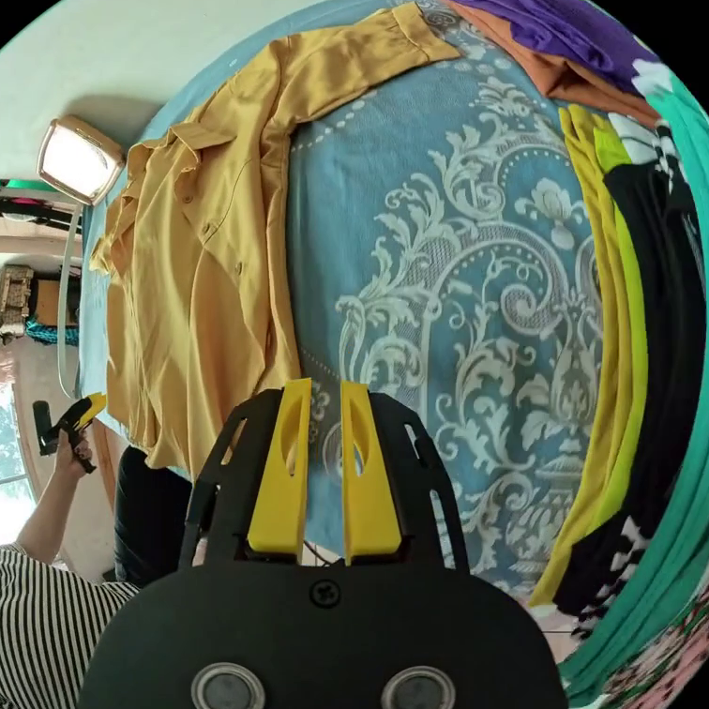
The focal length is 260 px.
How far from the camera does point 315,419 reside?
0.816ft

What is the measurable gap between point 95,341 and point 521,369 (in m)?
1.099

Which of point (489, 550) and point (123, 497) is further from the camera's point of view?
point (123, 497)

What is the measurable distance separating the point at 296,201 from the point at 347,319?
0.151 metres

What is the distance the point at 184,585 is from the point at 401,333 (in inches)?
8.23

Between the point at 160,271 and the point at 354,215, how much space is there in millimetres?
368

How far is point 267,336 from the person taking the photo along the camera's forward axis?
0.902 feet

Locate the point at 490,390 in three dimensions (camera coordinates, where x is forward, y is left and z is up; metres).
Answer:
(0.186, -0.104, -0.025)

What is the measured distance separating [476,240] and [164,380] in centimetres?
46.8

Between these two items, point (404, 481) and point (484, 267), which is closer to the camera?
point (404, 481)

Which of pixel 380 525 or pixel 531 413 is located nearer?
pixel 380 525

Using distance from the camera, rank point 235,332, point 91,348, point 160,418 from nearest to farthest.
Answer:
point 235,332
point 160,418
point 91,348

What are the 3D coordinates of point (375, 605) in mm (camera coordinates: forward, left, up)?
(37, -6, -49)

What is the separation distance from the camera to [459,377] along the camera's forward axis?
7.73 inches

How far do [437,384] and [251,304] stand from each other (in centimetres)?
20.7

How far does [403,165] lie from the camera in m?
0.214

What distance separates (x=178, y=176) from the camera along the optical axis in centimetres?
31.9

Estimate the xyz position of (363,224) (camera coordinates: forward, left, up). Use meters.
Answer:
(0.232, -0.010, 0.121)

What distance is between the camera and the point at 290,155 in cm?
26.8

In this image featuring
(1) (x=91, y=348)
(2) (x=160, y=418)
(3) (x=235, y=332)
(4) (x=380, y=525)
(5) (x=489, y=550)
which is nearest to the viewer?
(4) (x=380, y=525)

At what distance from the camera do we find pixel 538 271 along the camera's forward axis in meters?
0.173

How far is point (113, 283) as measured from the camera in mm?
502

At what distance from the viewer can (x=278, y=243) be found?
10.21 inches
